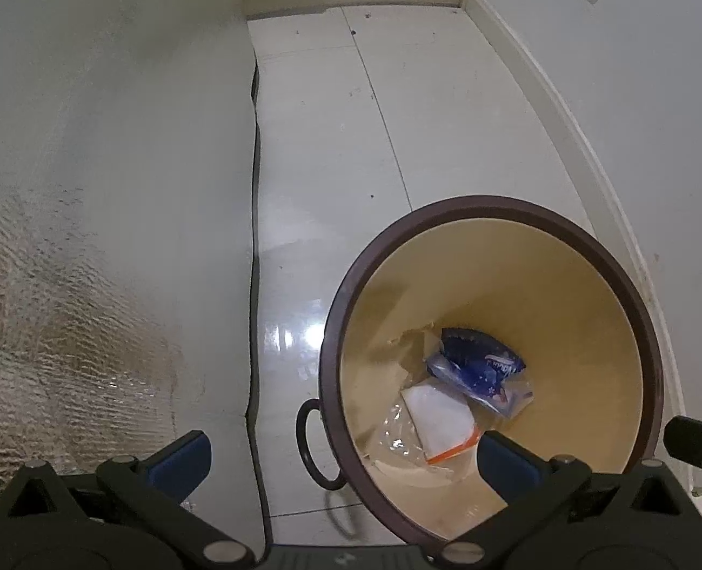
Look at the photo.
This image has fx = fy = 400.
Which of these two is further from the camera: the floor tiles located at (x=323, y=173), the point at (x=664, y=214)?
A. the floor tiles located at (x=323, y=173)
B. the point at (x=664, y=214)
A.
Which is closer to where the photo was taken from, the point at (x=291, y=7) or the point at (x=250, y=299)?
A. the point at (x=291, y=7)
B. the point at (x=250, y=299)
B.
What's the camera's distance to the point at (x=598, y=253)?
A. 147 millimetres
B. 803 millimetres
C. 456 millimetres
D. 259 millimetres
D.
Depth ordering question: the point at (x=322, y=108) in front of the point at (x=186, y=242) relative to the camera?
A. Yes
B. No
B.
